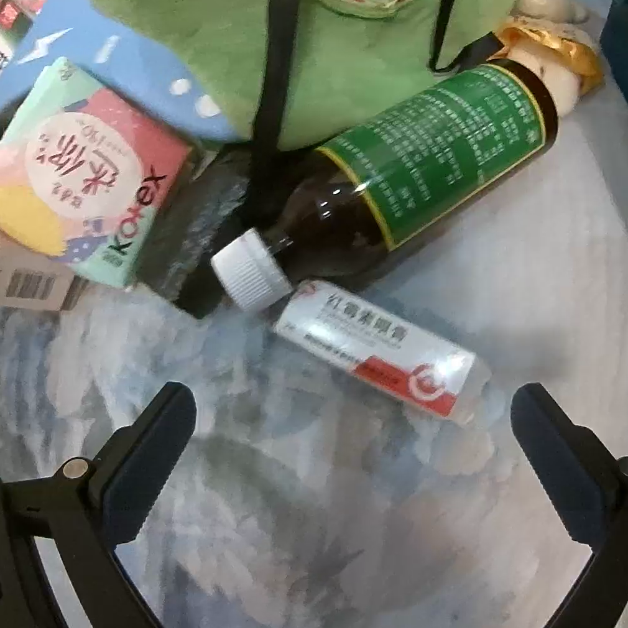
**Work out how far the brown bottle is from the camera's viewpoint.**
Depth: 0.123 m.

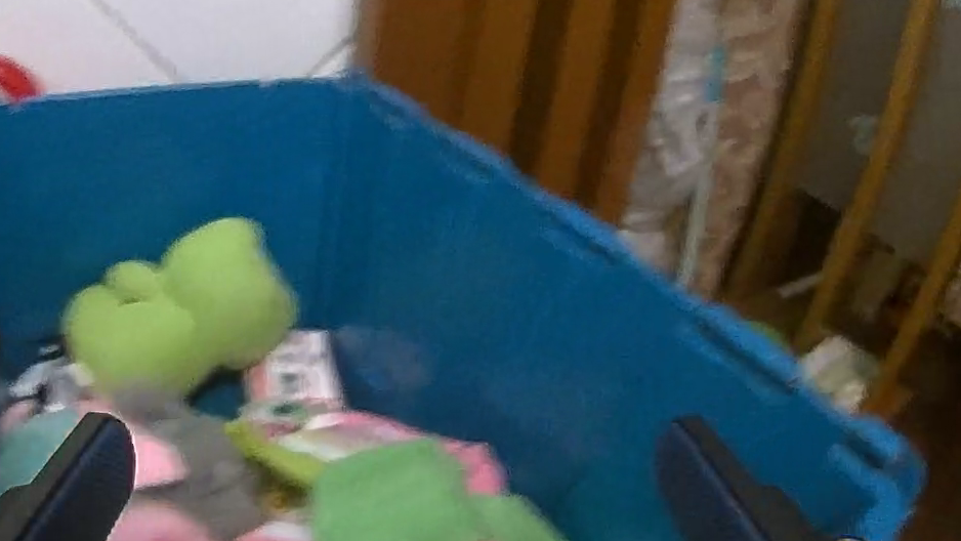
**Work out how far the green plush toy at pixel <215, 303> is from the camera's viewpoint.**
Depth: 0.515 m.

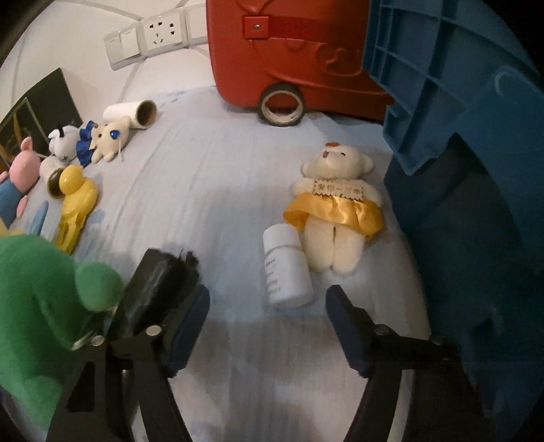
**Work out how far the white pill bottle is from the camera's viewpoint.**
Depth: 0.114 m.

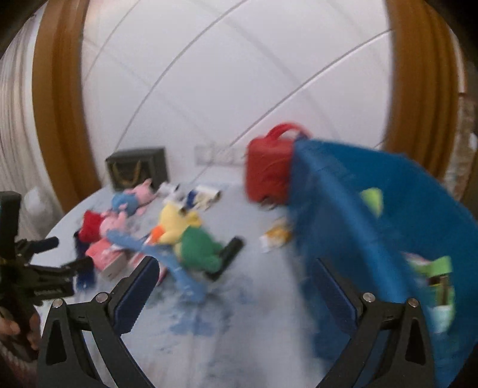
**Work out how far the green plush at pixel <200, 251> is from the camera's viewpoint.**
Depth: 0.387 m.

